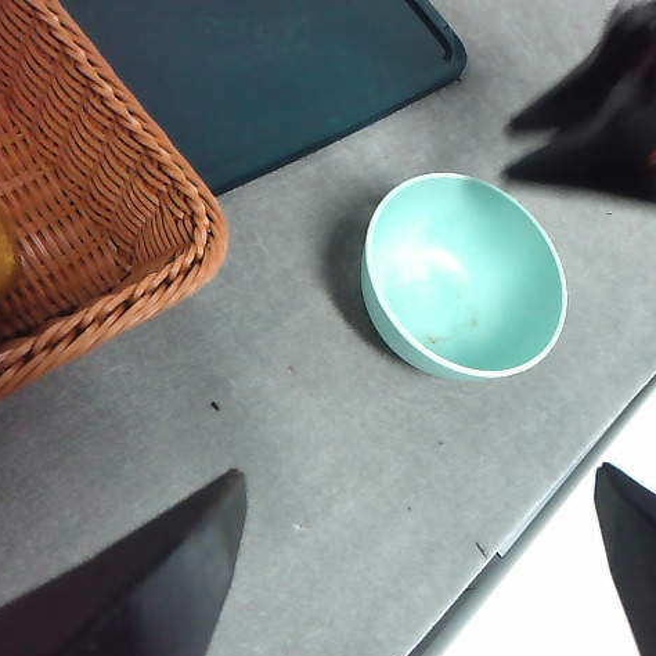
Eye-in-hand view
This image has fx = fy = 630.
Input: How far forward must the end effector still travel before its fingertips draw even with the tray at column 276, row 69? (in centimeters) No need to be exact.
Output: The along-axis distance from the fingertips to the tray at column 276, row 69 works out to 32 centimeters.
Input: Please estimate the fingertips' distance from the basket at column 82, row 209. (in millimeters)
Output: The gap between the jaw tips and the basket at column 82, row 209 is about 267 millimeters.
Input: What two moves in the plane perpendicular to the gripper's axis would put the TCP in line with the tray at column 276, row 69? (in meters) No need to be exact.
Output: To line the gripper up with the tray at column 276, row 69 in its own frame, it should move 0.09 meters left and 0.09 meters up.
